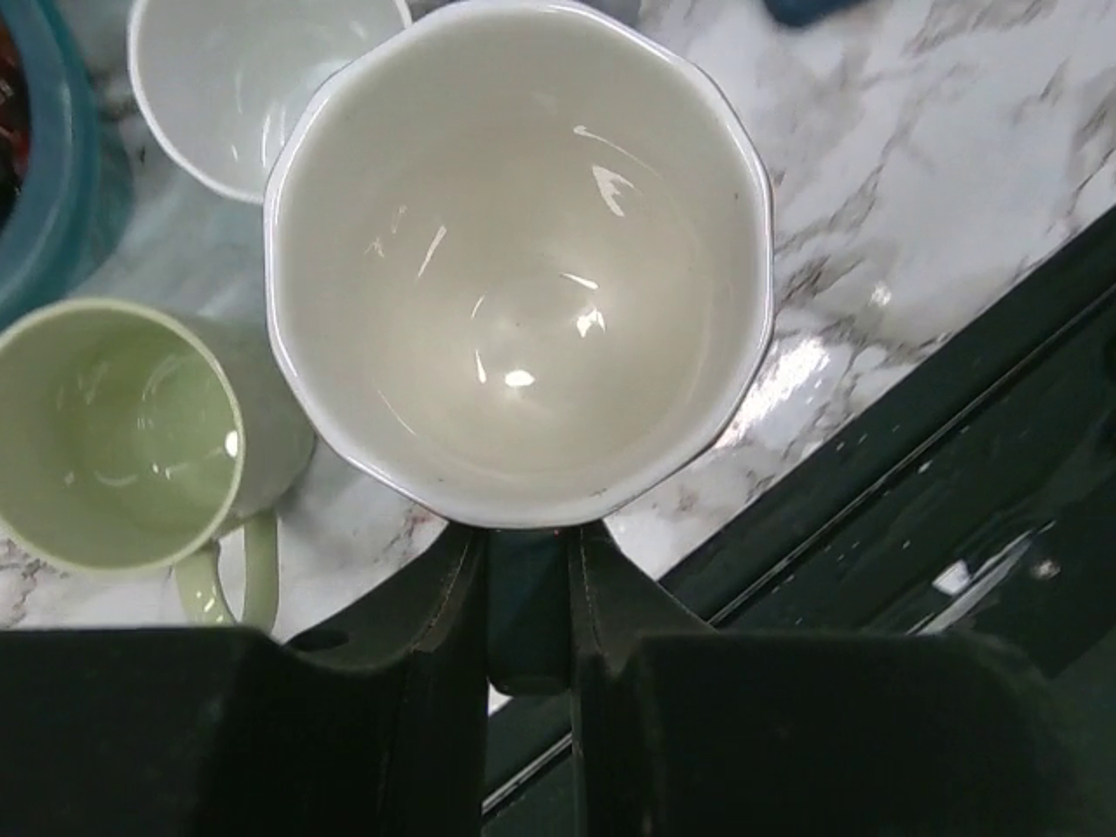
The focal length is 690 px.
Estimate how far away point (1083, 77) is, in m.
0.306
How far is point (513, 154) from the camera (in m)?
0.127
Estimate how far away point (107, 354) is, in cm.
25.0
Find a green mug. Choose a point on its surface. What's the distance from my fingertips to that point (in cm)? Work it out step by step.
Where the fingertips would meet: at (533, 513), depth ~ 14.9 cm
Green mug: at (157, 435), depth ~ 29.5 cm
Forward = object depth - fingertip depth = 29.5 - 14.9 = 14.6 cm
Right of the fingertips ~ -17.0 cm
Down from the fingertips ~ -1.5 cm
Distance = sqrt(forward**2 + right**2 + down**2) = sqrt(14.6**2 + (-17.0)**2 + (-1.5)**2) = 22.5 cm
